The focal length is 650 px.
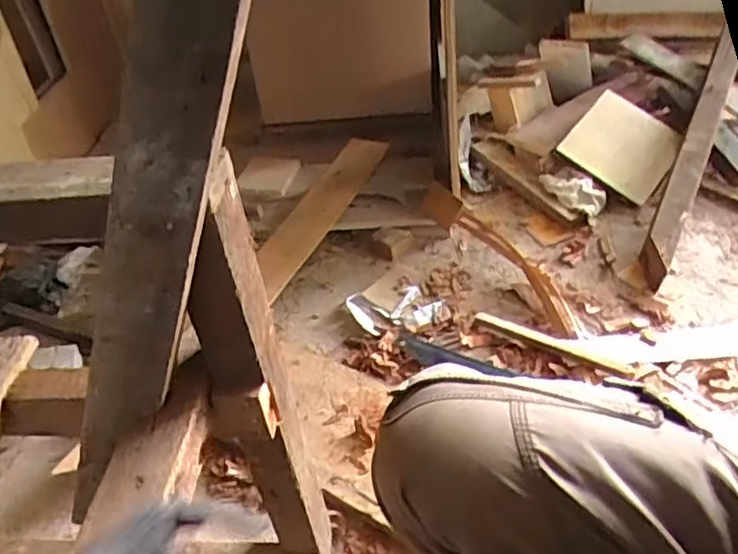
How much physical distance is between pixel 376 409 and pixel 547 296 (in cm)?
38.7

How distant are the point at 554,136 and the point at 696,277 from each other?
471mm

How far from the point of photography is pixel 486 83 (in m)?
1.426

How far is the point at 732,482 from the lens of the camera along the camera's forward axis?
38.6 cm

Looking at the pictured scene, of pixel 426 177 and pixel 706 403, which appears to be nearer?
pixel 706 403

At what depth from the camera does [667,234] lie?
3.597 feet

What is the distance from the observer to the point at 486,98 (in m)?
1.501

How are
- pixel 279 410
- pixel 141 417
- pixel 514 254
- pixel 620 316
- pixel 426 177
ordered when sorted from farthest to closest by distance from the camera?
pixel 426 177 → pixel 514 254 → pixel 620 316 → pixel 279 410 → pixel 141 417

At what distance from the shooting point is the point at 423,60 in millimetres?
1557

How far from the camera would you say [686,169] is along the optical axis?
1.153m

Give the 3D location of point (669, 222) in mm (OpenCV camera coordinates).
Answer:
(516, -94, 1108)

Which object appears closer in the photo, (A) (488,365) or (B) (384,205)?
(A) (488,365)

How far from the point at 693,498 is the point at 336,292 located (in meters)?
0.854

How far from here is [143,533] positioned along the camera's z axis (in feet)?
0.823

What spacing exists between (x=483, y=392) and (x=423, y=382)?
1.74 inches

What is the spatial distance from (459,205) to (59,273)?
779mm

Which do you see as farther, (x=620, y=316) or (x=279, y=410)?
(x=620, y=316)

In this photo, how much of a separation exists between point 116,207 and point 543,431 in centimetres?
29.0

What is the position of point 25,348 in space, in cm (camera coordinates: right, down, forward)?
(-32.5, 6.8, 61.1)

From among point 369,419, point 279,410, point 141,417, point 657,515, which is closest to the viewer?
point 657,515

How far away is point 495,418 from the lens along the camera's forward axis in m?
0.399

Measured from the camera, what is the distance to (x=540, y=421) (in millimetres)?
393

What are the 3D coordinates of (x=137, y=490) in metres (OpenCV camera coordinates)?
(-0.171, 0.158, 0.477)
